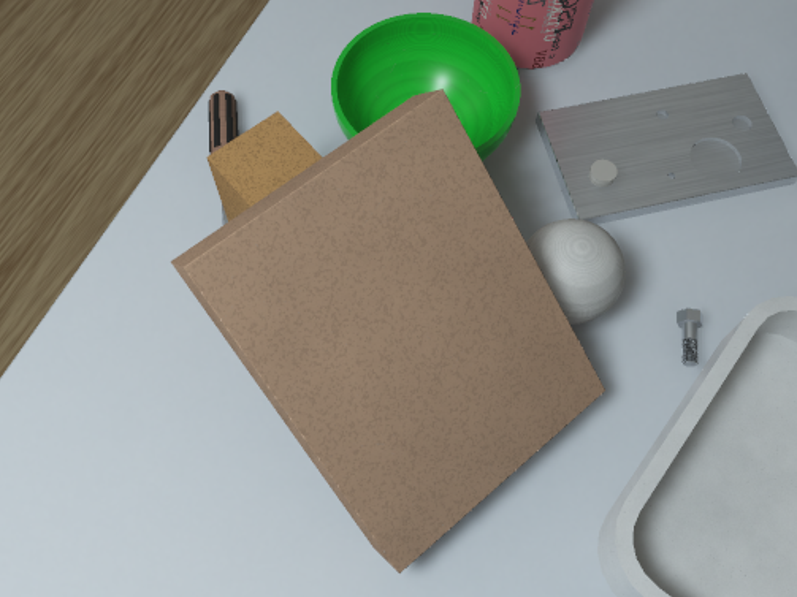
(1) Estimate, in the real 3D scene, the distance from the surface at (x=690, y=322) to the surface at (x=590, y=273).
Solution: 3.1 in
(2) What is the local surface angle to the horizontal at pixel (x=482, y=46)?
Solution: 81°
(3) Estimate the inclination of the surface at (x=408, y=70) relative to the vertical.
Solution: 48°
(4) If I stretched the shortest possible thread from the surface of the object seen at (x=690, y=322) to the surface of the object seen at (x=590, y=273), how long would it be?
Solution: 1.5 in
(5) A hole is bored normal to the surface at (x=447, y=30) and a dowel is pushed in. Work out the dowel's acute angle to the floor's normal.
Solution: 83°
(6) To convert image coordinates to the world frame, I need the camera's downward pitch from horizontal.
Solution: 66°
